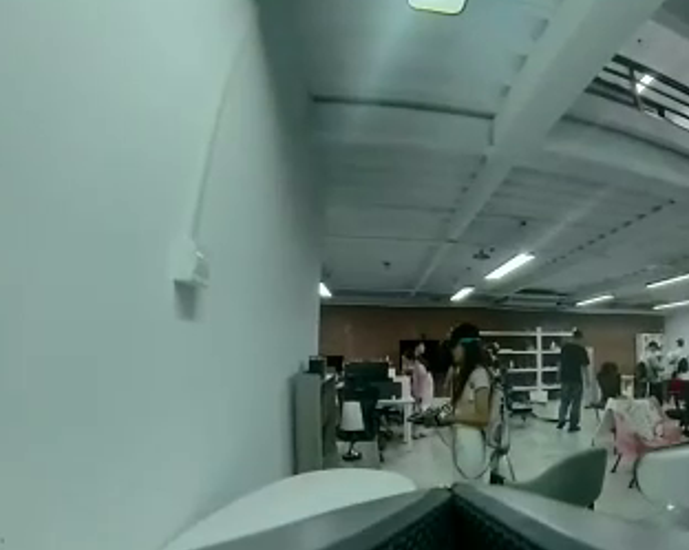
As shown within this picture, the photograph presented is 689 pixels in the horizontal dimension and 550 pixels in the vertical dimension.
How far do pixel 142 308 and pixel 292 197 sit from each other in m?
1.192

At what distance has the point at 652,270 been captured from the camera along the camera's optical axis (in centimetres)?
355.5

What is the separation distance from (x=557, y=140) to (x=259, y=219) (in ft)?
5.605

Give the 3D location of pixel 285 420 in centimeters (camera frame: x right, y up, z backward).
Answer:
(-30.5, -68.5, -155.5)

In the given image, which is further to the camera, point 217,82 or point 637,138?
point 637,138

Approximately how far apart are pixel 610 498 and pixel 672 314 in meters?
3.719

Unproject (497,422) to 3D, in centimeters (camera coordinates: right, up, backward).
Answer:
(87.0, -87.2, -168.8)

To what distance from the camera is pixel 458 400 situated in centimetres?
181.4

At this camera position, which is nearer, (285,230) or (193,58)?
(193,58)

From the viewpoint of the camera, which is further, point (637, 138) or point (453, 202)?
point (453, 202)

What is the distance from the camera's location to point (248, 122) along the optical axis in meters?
1.072

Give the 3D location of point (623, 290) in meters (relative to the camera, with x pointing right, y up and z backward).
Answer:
(3.960, -0.109, -3.722)

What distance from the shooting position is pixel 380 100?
6.153ft

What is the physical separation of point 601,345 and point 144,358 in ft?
18.245

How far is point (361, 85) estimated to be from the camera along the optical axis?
5.828 ft

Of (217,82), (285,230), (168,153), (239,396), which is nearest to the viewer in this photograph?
(168,153)

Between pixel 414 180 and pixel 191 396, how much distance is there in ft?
7.930

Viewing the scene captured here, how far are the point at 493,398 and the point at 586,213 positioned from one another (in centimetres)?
236.8

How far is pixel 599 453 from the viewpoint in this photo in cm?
87.2

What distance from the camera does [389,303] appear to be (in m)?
5.127

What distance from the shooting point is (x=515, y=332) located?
458.7cm

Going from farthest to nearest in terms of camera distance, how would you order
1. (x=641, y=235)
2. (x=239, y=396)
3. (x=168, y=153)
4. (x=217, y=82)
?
(x=641, y=235) > (x=239, y=396) > (x=217, y=82) > (x=168, y=153)

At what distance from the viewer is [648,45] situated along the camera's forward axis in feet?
6.626
